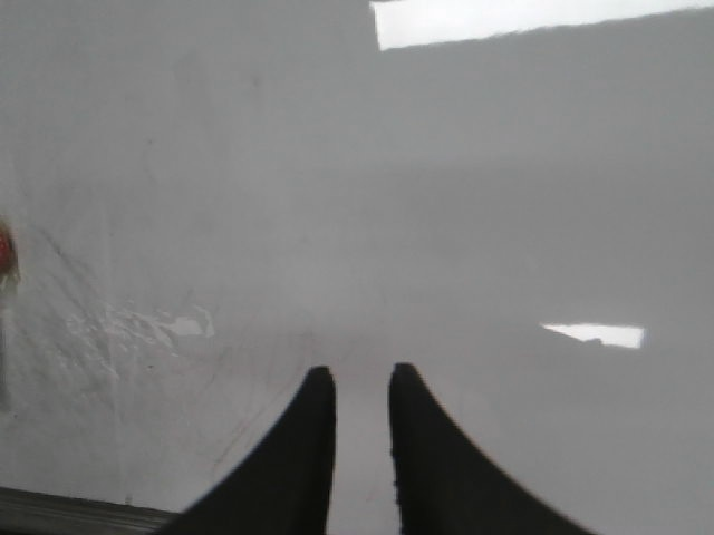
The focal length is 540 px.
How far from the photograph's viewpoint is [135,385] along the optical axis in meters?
0.276

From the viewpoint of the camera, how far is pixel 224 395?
0.864ft

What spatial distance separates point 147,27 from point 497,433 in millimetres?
255

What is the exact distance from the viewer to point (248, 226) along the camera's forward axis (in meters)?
0.263

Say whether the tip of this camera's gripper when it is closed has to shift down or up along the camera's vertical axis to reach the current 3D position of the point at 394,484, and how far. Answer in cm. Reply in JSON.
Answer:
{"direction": "down", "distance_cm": 6.9}

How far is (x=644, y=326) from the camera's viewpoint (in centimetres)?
21.9

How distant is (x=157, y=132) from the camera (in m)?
0.275

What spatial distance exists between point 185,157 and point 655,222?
213 millimetres

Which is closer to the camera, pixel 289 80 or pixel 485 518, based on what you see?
pixel 485 518

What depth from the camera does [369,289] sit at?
0.811ft

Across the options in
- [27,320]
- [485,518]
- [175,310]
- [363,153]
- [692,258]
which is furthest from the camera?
[27,320]

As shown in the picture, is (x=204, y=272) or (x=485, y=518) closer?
(x=485, y=518)

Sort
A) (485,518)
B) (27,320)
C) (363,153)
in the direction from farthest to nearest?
(27,320) → (363,153) → (485,518)

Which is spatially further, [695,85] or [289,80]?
[289,80]

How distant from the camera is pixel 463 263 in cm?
23.7

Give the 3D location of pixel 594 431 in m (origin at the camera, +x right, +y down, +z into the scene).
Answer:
(0.094, 0.071, 0.222)

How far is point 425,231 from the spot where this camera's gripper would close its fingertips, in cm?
13.4

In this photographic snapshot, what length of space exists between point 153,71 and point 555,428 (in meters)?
0.251

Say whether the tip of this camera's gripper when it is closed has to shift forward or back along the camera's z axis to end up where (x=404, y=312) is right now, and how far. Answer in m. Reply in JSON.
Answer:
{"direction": "forward", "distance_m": 0.126}

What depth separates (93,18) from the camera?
28.4cm

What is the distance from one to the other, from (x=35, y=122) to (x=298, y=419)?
0.914 ft

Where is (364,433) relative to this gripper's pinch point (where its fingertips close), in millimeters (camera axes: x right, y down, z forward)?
(1, 48, 129)

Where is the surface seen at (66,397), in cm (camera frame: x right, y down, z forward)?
(-15.3, 7.3, 28.6)

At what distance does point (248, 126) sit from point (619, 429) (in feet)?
0.688

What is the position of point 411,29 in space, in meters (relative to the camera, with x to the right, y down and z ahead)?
(0.022, -0.101, 0.244)

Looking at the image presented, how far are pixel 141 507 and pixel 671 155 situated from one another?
0.289 m

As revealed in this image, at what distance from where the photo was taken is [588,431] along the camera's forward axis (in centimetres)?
22.3
